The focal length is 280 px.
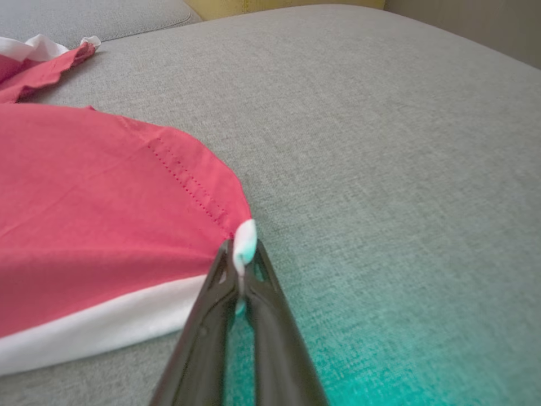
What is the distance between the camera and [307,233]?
0.349 feet

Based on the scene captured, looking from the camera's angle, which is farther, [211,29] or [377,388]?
[211,29]

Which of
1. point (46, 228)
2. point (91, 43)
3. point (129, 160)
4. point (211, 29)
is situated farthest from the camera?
point (211, 29)

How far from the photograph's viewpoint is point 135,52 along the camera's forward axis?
0.743ft

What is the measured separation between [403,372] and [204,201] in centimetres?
8.6

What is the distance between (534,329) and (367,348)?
0.055m

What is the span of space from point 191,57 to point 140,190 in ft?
0.478

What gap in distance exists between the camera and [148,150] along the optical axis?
0.395 ft

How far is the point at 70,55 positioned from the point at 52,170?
0.462ft

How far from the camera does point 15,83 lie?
0.584 feet

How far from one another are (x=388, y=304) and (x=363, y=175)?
5.8 cm

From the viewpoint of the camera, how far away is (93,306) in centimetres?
8.4

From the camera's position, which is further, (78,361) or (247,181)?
(247,181)

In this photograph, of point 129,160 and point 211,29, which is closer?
point 129,160

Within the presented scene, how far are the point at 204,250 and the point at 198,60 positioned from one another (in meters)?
0.165

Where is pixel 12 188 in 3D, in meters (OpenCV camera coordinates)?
(-0.110, -0.007, 0.106)

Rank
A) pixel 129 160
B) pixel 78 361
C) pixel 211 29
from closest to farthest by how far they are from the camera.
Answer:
pixel 78 361
pixel 129 160
pixel 211 29

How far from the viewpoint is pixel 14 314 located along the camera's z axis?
7.8 cm

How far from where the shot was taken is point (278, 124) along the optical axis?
150mm

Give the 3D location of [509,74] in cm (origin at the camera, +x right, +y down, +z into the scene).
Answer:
(15.9, -8.6, 20.5)

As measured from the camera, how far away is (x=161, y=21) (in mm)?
453

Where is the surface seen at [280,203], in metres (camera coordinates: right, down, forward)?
(0.004, 0.000, 0.115)

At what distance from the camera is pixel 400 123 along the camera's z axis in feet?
0.512
